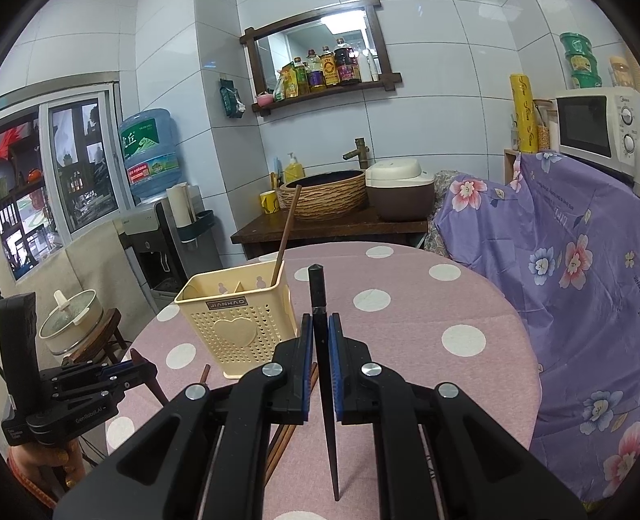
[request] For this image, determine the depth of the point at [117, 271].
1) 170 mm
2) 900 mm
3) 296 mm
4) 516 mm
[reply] 2)
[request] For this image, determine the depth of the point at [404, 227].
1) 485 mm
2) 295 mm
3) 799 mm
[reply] 3)
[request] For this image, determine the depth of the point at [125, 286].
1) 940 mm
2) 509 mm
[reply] 1)
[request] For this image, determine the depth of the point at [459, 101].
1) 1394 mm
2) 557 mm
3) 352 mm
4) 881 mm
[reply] 4)
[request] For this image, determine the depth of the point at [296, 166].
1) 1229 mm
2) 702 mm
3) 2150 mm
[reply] 1)
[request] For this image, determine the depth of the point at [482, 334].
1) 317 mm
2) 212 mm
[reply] 1)
